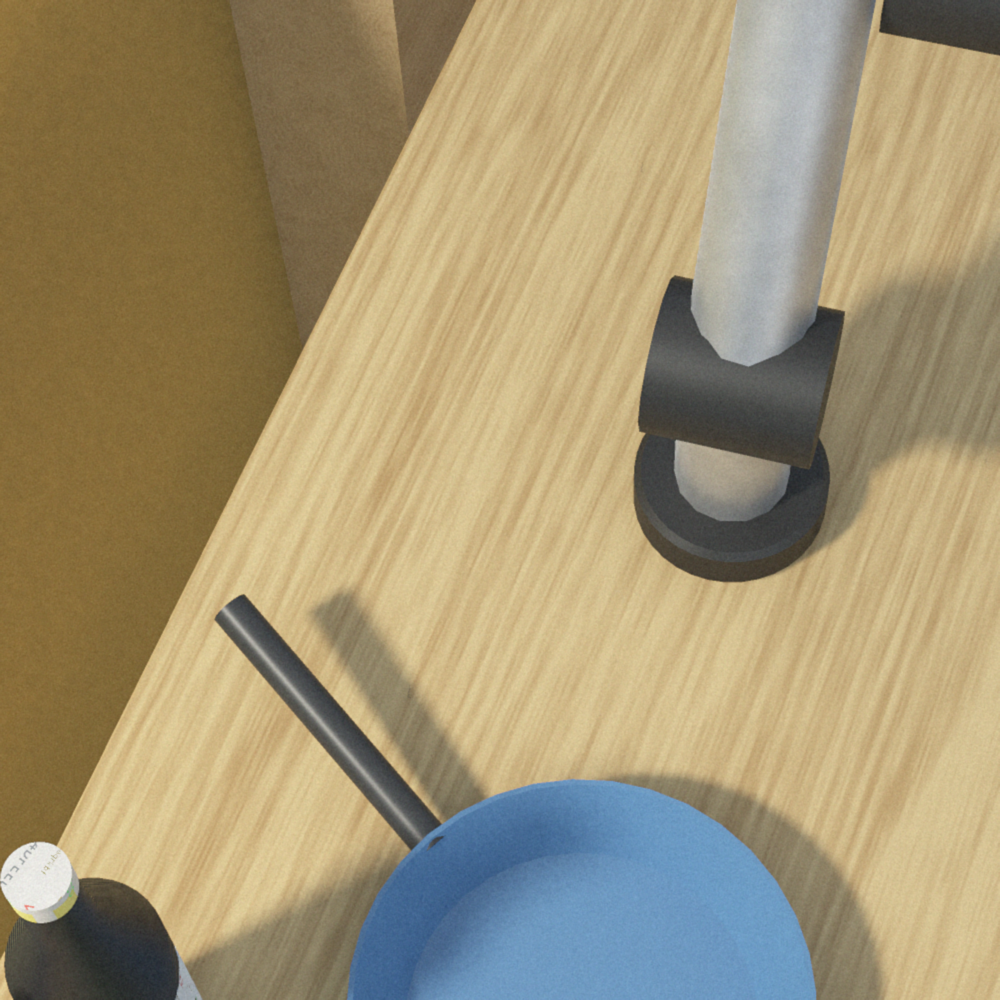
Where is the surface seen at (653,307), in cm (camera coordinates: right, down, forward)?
(9.3, -11.7, 152.9)

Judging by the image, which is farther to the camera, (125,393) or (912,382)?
(125,393)

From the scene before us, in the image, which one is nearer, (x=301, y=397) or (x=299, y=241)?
(x=301, y=397)

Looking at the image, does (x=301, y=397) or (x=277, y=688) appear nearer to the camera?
(x=277, y=688)

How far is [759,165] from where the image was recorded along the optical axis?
1226mm

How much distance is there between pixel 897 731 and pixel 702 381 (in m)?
0.243

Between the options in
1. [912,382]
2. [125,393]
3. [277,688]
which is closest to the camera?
[277,688]

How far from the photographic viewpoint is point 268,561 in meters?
1.461

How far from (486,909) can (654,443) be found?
0.935 feet

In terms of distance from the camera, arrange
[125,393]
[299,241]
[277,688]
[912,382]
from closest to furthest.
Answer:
[277,688]
[912,382]
[125,393]
[299,241]

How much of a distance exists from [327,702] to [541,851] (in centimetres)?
14.2

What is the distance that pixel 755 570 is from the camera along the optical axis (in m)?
1.428

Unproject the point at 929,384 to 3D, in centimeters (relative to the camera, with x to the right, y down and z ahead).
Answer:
(25.5, -6.9, 149.8)

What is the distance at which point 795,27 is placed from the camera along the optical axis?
117.8cm

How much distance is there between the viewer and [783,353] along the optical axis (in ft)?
4.243

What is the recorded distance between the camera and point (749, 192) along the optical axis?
1236 mm

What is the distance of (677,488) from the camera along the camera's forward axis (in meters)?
1.433

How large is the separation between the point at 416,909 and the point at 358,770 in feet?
0.261

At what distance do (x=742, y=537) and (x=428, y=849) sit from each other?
25.4cm

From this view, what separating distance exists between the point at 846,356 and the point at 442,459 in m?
0.250

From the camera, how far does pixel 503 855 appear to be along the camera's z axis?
4.462 feet

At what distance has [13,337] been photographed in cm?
162.7

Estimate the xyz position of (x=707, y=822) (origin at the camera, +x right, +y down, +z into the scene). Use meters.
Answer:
(0.109, 0.170, 1.330)
